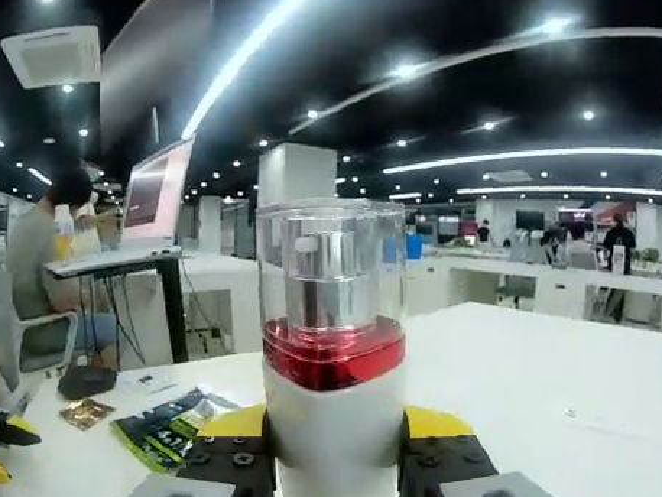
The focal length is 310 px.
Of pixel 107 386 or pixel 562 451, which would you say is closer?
pixel 562 451

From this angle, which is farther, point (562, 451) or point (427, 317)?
point (427, 317)

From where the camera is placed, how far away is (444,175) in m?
5.111

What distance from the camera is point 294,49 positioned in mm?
2538

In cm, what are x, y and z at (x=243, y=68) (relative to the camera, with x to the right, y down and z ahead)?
(-94.8, -198.3, 283.1)

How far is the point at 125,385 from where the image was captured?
1.109 feet

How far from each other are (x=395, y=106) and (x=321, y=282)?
4.055 meters

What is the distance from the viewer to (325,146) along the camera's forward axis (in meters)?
5.170

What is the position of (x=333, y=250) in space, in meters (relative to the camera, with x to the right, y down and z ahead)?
(0.001, 0.001, 0.076)

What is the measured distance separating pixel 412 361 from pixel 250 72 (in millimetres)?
3432

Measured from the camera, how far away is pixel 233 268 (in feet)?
6.481

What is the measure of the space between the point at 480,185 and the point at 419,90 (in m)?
2.442

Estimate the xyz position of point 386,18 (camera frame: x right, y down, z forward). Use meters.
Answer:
(0.437, -1.914, 1.960)

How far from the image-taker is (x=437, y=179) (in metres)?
5.185

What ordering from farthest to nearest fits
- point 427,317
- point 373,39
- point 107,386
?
point 373,39, point 427,317, point 107,386

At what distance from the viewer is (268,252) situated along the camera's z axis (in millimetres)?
86

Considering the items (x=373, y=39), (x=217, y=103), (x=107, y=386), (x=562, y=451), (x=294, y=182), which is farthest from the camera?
(x=294, y=182)

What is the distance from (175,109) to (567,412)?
4.535 metres

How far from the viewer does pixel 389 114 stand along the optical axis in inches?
151.82

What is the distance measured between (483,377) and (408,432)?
412mm

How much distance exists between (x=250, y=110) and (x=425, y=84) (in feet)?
7.554

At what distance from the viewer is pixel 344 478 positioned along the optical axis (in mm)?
75

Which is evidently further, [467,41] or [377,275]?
[467,41]
